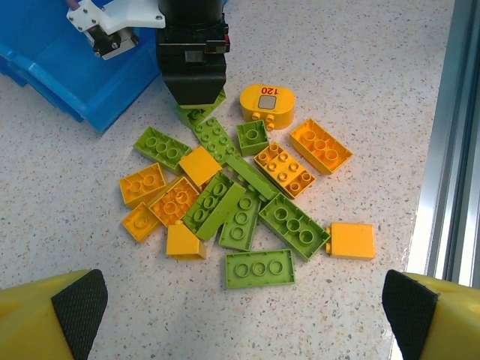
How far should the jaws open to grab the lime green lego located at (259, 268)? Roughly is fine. 31 mm.
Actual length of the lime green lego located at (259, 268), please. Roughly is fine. 65 mm.
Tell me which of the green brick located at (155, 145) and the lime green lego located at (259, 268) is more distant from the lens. The green brick.
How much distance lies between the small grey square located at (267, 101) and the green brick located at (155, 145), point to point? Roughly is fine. 137 mm.
